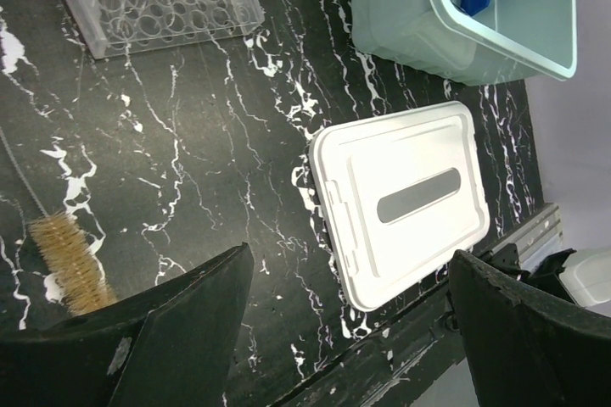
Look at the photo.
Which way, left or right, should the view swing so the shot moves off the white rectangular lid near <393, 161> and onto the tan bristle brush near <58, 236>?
left

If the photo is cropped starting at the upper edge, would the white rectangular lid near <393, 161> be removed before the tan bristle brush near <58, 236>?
yes

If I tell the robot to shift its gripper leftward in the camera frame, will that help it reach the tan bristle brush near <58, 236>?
yes

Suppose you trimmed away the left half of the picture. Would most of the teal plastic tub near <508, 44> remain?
yes

